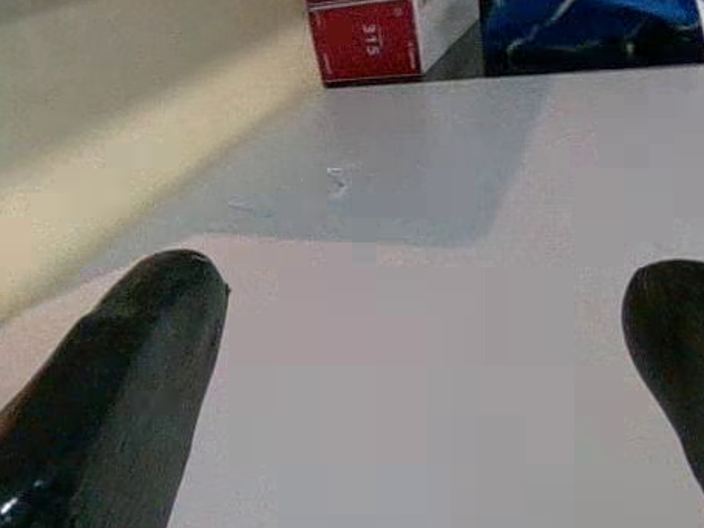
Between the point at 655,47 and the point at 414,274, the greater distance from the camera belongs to the point at 655,47.
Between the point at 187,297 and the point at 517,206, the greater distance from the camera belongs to the point at 517,206.
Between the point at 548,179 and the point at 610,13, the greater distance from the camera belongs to the point at 610,13.
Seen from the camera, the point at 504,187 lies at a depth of 0.452m.
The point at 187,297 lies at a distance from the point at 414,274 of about 0.296m.
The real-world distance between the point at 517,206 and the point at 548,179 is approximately 0.045m.
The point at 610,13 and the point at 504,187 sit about 0.353m from each other.
